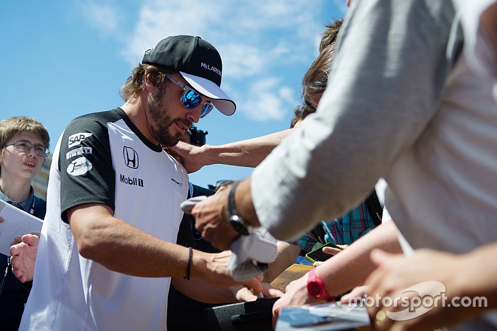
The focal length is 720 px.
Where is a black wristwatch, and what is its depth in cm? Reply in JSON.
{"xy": [234, 213], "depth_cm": 120.3}
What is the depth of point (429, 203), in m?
1.098
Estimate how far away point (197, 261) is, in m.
1.534
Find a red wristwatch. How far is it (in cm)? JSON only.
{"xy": [317, 287], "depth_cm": 140.3}
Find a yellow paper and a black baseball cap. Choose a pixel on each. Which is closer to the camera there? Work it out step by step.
Yellow paper: pixel (290, 276), depth ≈ 223.7 cm
Black baseball cap: pixel (194, 66), depth ≈ 197.6 cm
Compare the depths: 197.6 < 223.7
Closer: black baseball cap
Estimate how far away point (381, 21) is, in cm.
110.4
